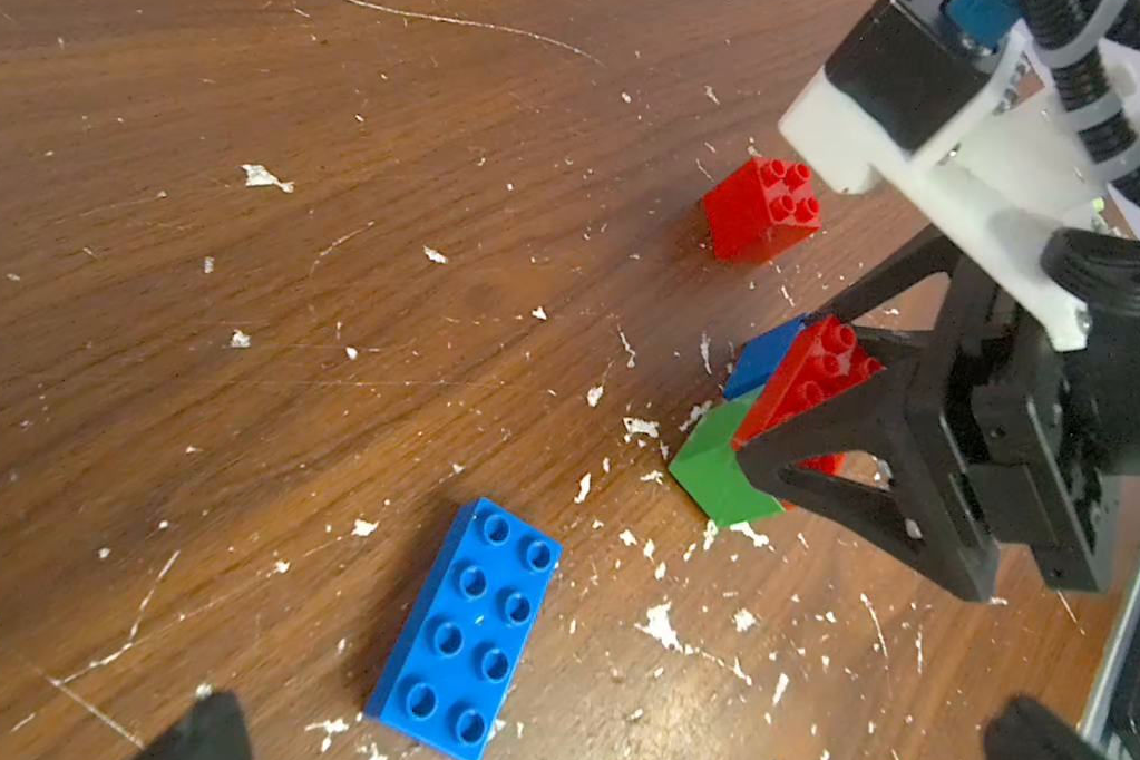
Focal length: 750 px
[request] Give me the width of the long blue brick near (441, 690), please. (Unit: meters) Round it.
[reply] The long blue brick near (441, 690): about 0.03 m.
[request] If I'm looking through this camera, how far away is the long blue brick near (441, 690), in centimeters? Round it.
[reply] Around 21 cm.
